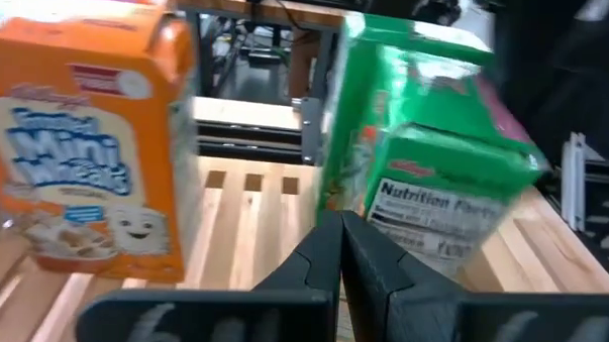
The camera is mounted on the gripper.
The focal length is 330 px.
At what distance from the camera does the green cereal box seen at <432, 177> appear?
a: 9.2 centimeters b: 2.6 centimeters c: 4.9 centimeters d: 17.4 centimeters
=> a
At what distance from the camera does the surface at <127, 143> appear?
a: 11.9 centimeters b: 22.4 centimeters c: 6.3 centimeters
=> a
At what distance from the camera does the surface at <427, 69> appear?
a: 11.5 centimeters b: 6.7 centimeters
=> a
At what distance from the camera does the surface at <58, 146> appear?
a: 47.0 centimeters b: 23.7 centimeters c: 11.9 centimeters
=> c
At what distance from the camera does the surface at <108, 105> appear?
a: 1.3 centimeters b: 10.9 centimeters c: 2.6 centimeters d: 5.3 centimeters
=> b
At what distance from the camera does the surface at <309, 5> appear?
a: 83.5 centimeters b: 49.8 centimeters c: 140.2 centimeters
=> c
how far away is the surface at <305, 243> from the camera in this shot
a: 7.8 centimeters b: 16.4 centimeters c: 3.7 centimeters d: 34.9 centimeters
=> a
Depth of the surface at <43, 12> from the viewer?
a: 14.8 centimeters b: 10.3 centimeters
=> b
